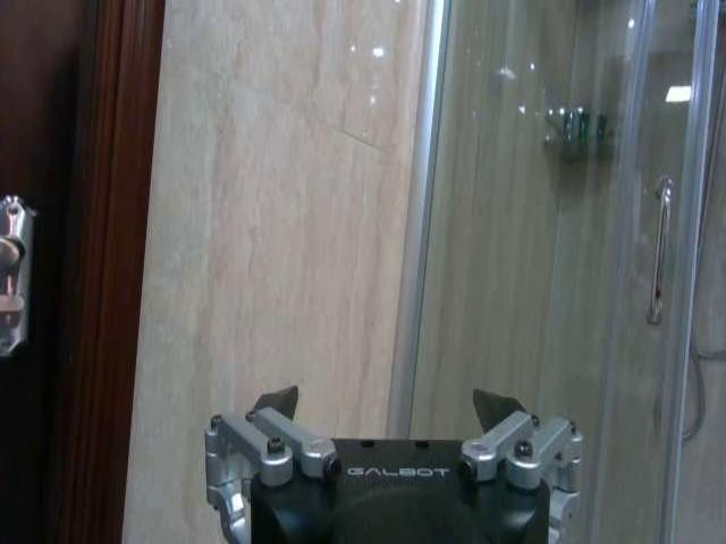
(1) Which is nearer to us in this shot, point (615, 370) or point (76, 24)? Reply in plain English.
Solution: The closer one is point (76, 24).
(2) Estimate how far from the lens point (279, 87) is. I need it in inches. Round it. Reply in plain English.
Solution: Point (279, 87) sits about 22 inches away.
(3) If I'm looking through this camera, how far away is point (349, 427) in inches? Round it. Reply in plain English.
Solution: The depth is 28 inches.
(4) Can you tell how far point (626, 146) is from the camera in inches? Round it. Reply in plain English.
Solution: I'd estimate 21 inches.
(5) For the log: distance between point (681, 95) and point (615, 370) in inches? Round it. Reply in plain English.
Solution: It comes to 12 inches.
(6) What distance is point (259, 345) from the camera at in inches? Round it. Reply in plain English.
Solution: I'd say 23 inches.
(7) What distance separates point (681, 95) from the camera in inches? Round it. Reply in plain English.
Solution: Estimated at 20 inches.
